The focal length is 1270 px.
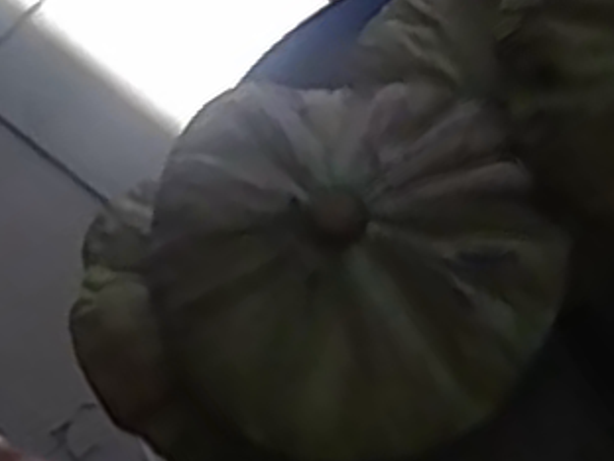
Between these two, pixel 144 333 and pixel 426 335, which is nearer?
pixel 426 335

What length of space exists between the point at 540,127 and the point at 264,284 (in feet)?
0.313

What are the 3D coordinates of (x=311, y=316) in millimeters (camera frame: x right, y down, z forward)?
(2, 25, 367)

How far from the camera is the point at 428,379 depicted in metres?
0.359

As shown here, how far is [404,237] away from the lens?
36.7 cm

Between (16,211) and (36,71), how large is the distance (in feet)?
0.303

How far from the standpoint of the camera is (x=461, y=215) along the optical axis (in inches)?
14.70

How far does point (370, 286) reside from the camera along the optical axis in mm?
365

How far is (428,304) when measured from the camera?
361 millimetres

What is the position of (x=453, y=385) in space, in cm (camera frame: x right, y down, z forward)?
(4.1, 4.3, 35.8)

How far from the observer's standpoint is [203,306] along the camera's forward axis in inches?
14.80

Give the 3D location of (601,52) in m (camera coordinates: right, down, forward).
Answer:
(0.087, -0.052, 0.370)

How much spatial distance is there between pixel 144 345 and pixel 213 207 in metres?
0.048

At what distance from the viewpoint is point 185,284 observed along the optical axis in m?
0.382

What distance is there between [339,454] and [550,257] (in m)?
0.084

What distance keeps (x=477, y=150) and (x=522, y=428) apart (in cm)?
8.4

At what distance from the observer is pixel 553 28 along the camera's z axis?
37.6cm

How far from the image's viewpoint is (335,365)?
0.363 m

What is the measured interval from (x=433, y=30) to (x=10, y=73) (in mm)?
446
